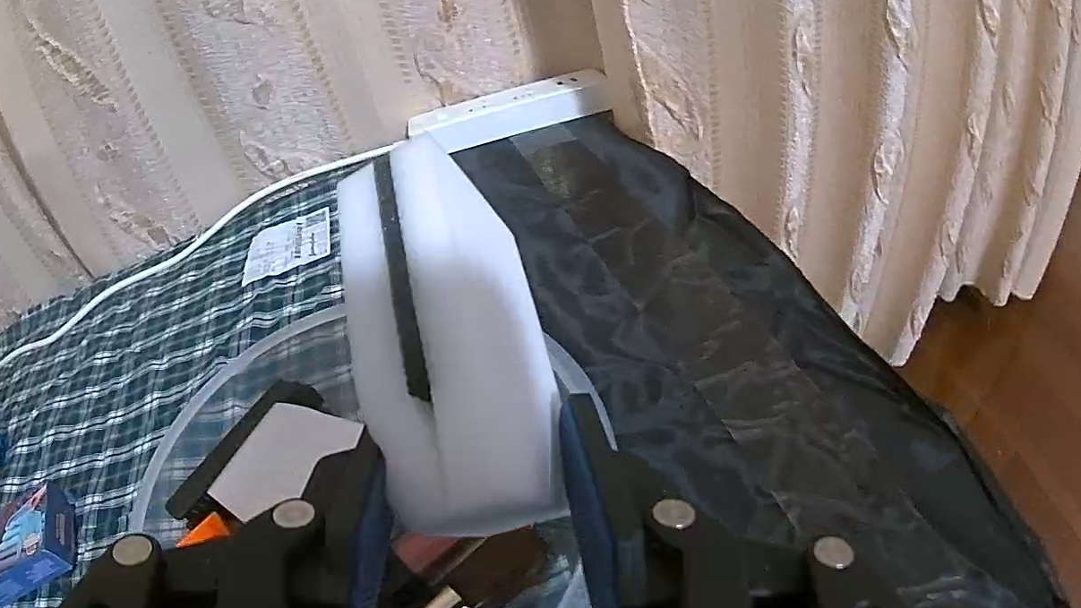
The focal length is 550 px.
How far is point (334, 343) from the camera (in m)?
0.30
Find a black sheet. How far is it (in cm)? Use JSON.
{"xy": [727, 375], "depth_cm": 23.5}
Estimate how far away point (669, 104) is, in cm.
50.1
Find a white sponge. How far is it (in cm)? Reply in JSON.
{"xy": [474, 464], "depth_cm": 9.7}
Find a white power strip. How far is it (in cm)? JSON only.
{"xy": [573, 96], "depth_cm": 46.9}
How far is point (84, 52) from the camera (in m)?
0.36
